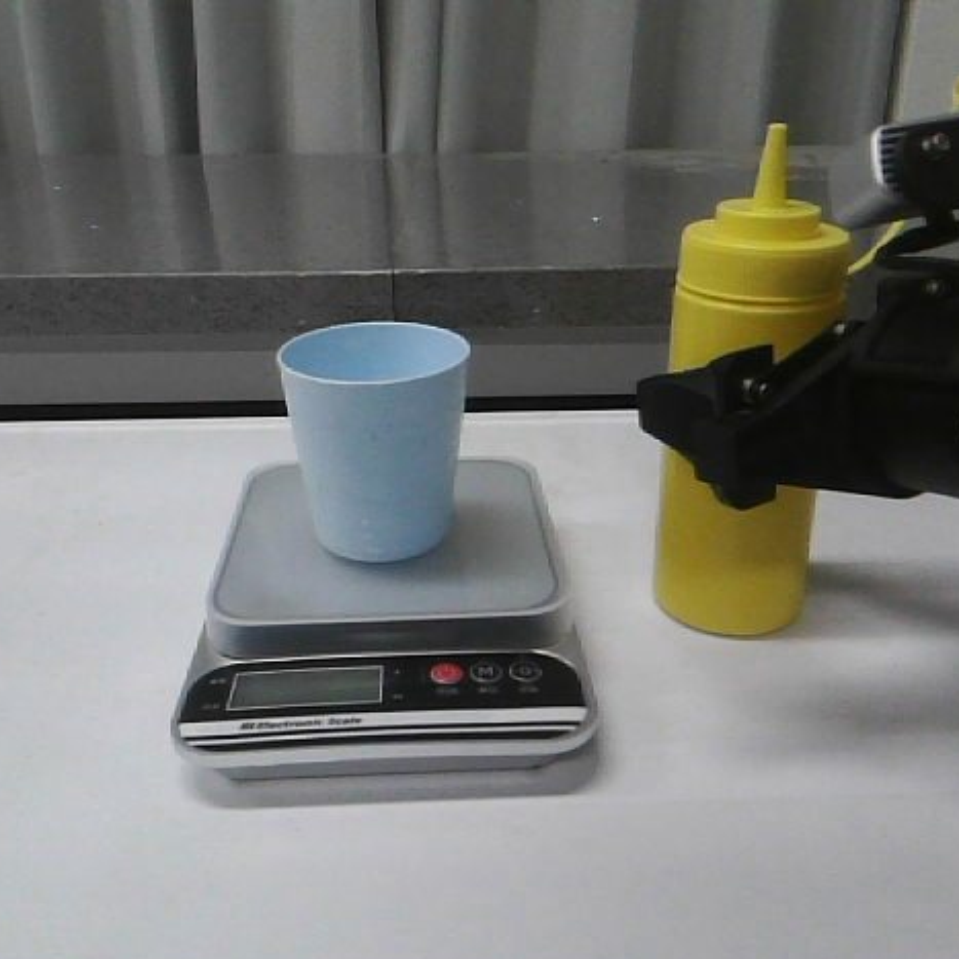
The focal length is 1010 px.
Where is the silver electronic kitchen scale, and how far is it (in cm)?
(309, 658), 37.6 cm
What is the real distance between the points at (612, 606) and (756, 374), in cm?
15.0
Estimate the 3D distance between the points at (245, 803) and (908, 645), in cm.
27.0
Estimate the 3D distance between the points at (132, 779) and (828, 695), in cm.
25.8
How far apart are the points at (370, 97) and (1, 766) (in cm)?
99.7
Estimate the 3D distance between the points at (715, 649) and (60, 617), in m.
0.283
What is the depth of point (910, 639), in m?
0.417
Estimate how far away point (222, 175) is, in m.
1.213
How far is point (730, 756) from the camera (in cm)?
35.6
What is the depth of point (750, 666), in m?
0.404
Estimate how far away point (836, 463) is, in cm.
33.5
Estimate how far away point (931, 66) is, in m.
1.171
